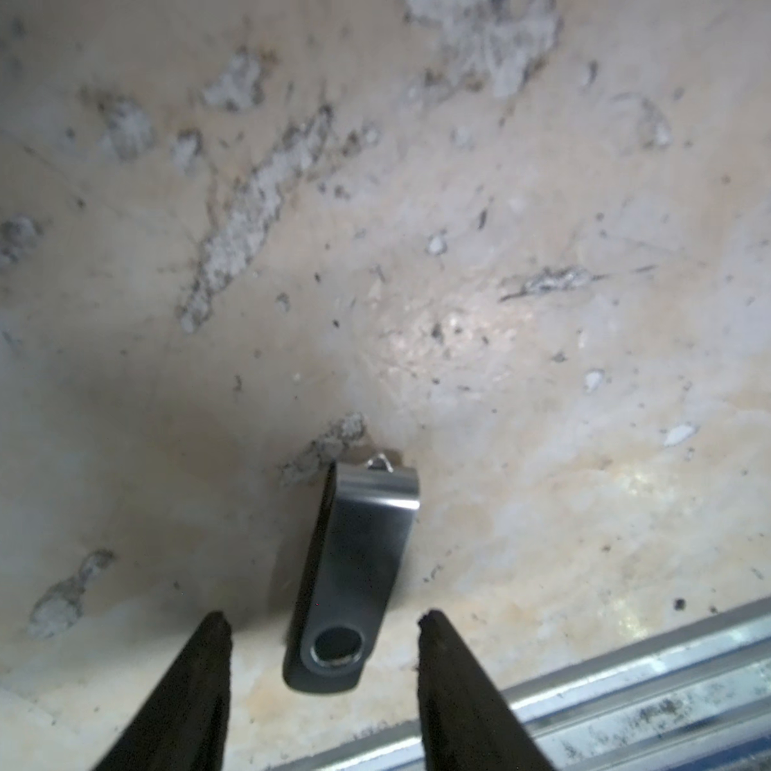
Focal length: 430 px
- What's the move from fingertips to the metal rail at column 737, row 653, per gripper axis?
- right: 12.0cm, down: 3.7cm, forward: 1.9cm
